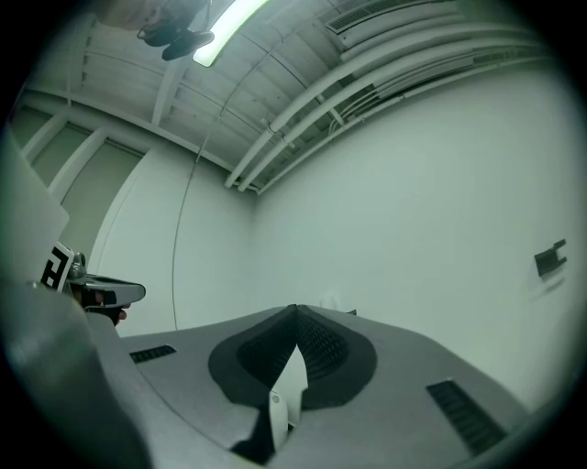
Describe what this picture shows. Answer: A fisheye view from a gripper with a grey body and dark jaws looks up at pale walls and a ceiling with exposed pipes and a bright light.
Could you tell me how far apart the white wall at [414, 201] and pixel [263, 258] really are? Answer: 140.0 cm
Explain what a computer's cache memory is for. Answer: It keeps frequently used data close to the processor so that it can be reached quickly.
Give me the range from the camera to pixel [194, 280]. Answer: 116.3 cm
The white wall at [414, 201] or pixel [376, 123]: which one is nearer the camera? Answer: the white wall at [414, 201]
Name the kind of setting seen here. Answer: An indoor room with pale walls
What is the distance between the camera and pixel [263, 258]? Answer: 147.7 cm
